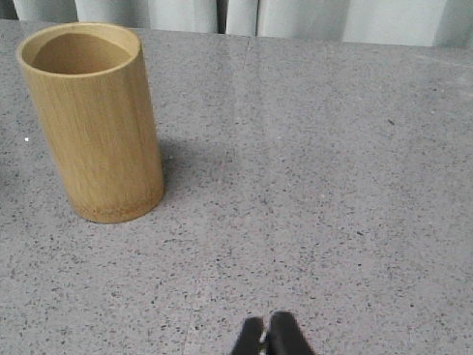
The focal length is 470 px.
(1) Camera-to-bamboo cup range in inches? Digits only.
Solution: 12.6
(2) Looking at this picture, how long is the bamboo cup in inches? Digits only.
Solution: 5.8
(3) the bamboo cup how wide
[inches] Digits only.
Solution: 2.9
